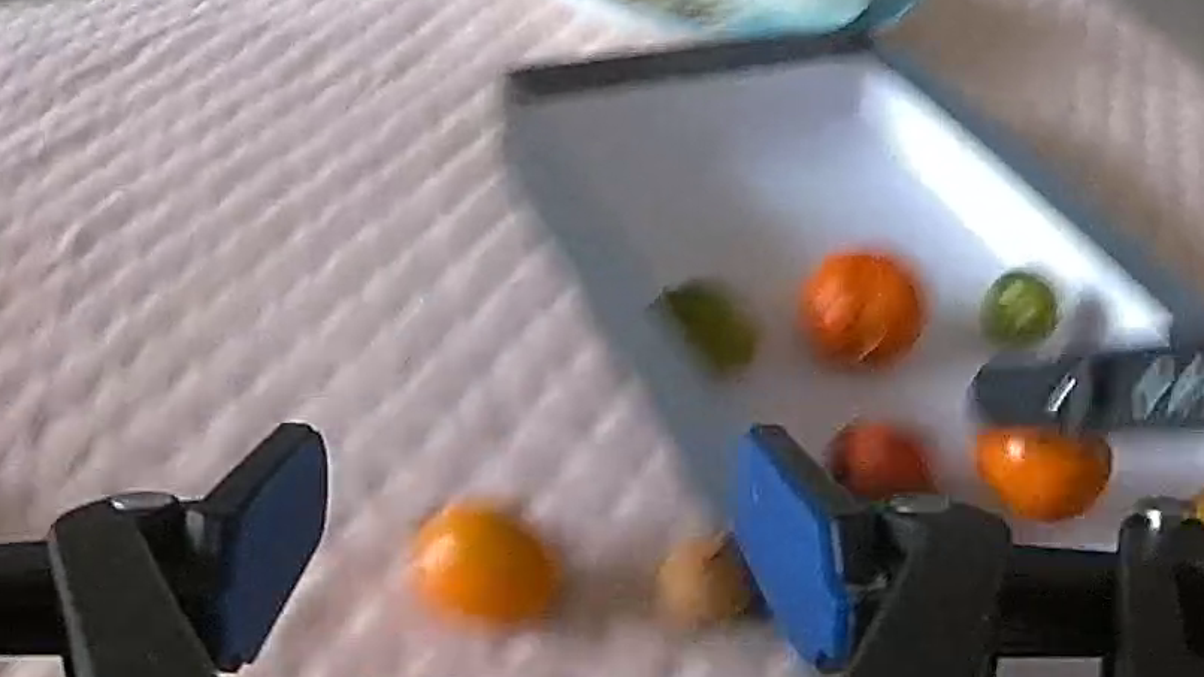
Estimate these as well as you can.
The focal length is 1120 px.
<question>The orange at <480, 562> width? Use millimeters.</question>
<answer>approximately 36 millimetres</answer>
